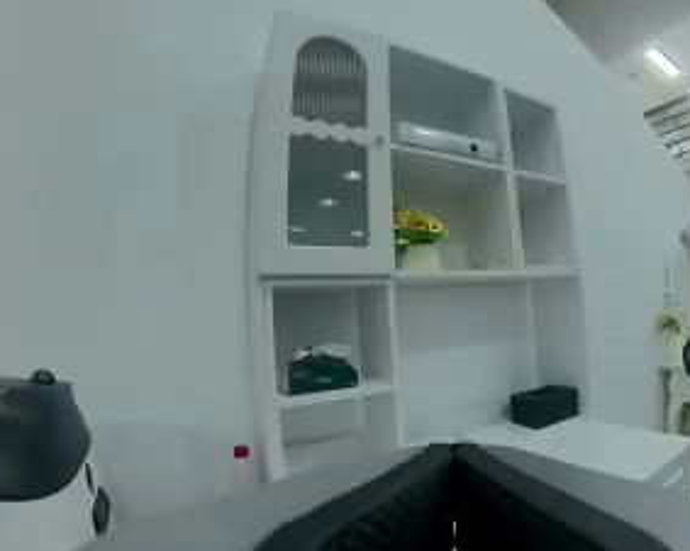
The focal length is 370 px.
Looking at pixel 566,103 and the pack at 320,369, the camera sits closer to the pack at 320,369.
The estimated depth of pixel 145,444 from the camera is 87 cm.
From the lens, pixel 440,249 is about 116 cm away.
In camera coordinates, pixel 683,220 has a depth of 181 cm.
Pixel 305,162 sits 80 cm from the camera.
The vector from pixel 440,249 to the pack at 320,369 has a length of 58 cm.
